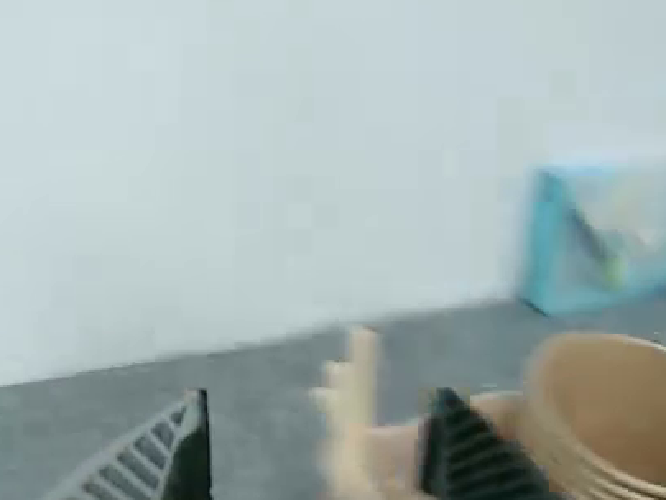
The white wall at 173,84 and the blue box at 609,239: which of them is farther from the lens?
blue box
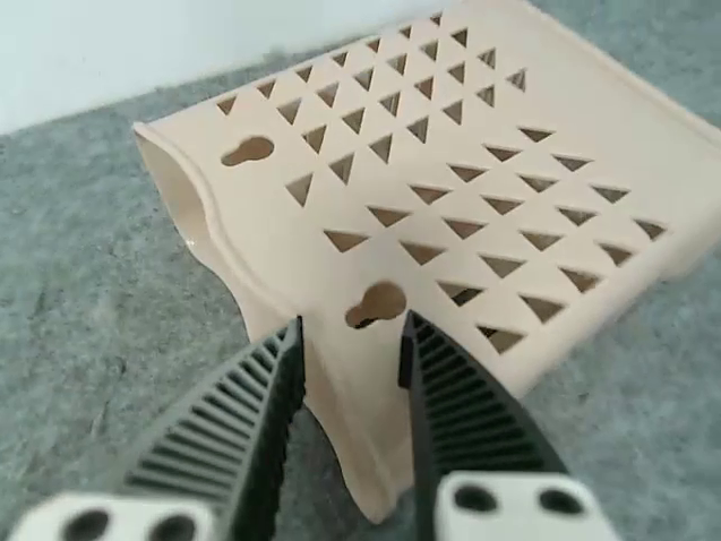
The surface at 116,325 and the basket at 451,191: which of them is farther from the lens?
surface at 116,325
